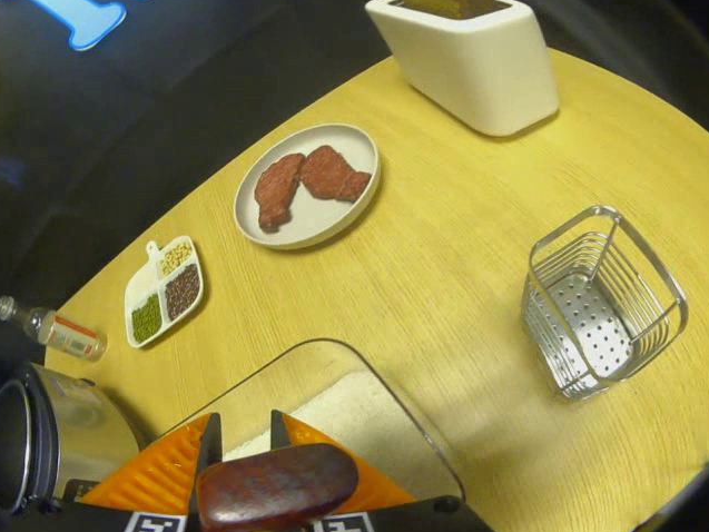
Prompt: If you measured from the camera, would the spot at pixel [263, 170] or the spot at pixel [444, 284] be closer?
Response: the spot at pixel [444, 284]

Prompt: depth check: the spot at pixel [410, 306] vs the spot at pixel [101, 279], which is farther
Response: the spot at pixel [101, 279]

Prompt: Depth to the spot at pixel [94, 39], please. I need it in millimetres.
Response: 344 mm

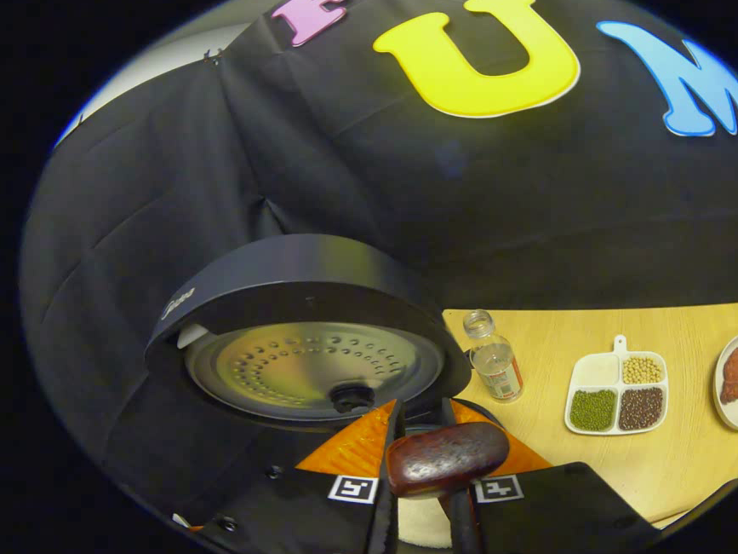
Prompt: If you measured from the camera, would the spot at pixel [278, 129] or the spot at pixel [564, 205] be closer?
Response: the spot at pixel [564, 205]

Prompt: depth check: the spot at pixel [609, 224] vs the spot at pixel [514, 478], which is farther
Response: the spot at pixel [609, 224]

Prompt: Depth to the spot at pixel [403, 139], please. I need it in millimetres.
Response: 448 mm

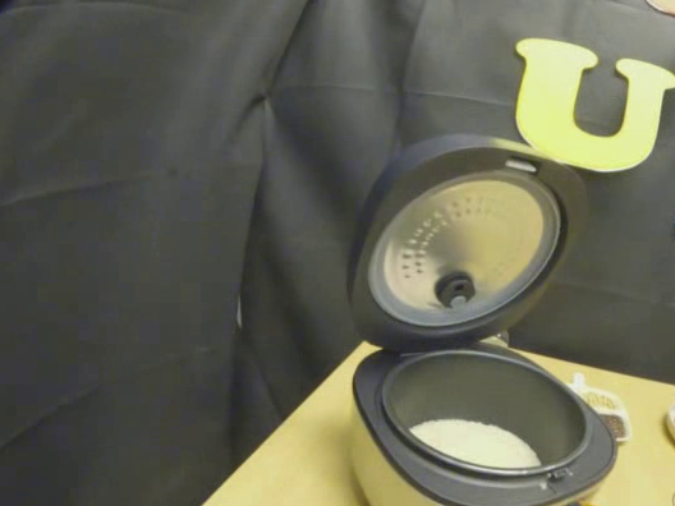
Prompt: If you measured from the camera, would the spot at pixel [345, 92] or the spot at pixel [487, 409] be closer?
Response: the spot at pixel [487, 409]

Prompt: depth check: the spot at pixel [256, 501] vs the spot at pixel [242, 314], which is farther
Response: the spot at pixel [242, 314]

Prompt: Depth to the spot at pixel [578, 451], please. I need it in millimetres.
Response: 268 mm

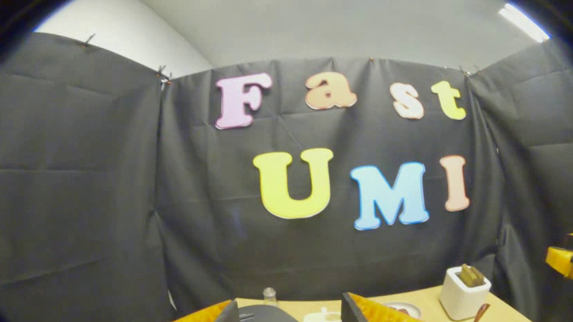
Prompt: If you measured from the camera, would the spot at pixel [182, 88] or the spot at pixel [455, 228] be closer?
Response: the spot at pixel [455, 228]

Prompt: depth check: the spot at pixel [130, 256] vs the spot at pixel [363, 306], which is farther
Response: the spot at pixel [130, 256]

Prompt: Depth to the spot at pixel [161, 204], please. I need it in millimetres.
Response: 994 mm

